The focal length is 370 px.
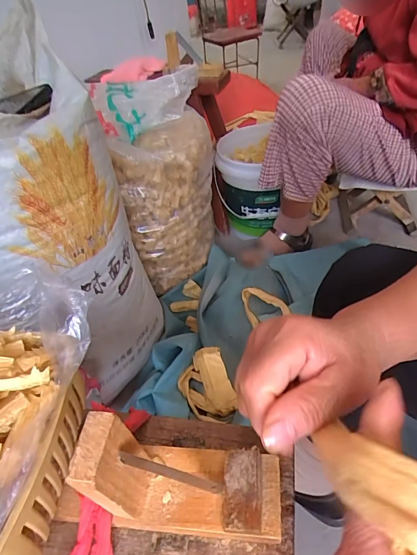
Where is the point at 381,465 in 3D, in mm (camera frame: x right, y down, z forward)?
(67, 73, 143)

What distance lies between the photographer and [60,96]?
48.3cm

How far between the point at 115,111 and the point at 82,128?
12.50 inches

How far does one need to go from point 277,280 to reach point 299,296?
60 mm

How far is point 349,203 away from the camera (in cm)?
115.3

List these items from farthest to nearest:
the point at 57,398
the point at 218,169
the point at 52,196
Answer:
the point at 218,169 → the point at 52,196 → the point at 57,398

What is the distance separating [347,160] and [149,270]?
519 millimetres

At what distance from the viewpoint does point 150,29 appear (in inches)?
57.32

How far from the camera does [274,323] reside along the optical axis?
0.737 ft

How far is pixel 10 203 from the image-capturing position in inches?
17.68

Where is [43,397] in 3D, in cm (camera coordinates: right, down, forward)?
(-11.7, 8.6, 26.1)

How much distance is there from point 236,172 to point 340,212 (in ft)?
1.292

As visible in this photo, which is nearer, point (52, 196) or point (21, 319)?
point (21, 319)

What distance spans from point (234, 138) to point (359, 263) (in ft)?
2.666

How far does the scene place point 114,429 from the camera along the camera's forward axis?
235mm

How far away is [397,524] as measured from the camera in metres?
0.130

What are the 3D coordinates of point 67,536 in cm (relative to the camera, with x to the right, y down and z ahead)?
(-11.5, 21.2, 30.0)

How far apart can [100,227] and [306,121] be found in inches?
17.51

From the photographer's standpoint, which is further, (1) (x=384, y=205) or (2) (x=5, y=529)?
(1) (x=384, y=205)

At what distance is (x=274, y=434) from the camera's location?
18.6 cm

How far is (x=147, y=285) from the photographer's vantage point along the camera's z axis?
2.470 ft

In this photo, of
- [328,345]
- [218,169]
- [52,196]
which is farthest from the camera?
[218,169]

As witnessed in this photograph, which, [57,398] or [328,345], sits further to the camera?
[57,398]
